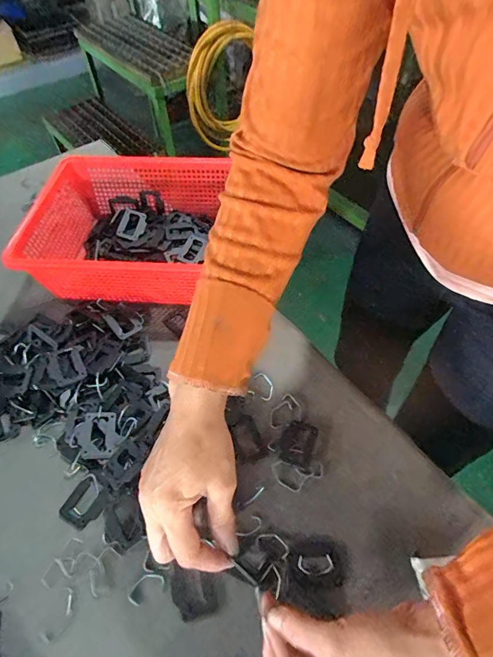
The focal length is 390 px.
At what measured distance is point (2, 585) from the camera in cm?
36.6

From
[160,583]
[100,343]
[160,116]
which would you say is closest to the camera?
[160,583]

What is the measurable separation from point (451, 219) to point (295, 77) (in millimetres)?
194

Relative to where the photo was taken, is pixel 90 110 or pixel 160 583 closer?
pixel 160 583

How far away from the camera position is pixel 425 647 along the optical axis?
218 millimetres

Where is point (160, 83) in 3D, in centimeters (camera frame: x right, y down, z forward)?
(-29.6, -84.1, 133.2)

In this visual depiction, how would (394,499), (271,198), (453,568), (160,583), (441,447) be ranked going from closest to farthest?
(453,568) → (271,198) → (160,583) → (394,499) → (441,447)

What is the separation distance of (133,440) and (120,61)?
1561mm

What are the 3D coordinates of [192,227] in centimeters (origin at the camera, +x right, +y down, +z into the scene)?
(-8.8, -16.5, 63.1)

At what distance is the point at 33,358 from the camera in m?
0.47

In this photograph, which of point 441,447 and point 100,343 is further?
point 441,447

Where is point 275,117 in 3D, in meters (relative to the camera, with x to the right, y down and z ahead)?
(0.020, -0.144, 0.265)

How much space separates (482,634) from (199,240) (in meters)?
0.54

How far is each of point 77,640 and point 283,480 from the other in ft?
0.76

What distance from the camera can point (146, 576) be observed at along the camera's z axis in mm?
368

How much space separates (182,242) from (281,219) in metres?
0.34

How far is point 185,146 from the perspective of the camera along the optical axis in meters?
1.66

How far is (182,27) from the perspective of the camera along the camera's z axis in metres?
2.23

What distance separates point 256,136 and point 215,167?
1.125ft

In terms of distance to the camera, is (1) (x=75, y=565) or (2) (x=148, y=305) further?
(2) (x=148, y=305)

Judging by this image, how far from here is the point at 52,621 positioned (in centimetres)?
35.0

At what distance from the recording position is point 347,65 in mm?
239

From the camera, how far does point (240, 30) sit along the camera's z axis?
134.8 cm
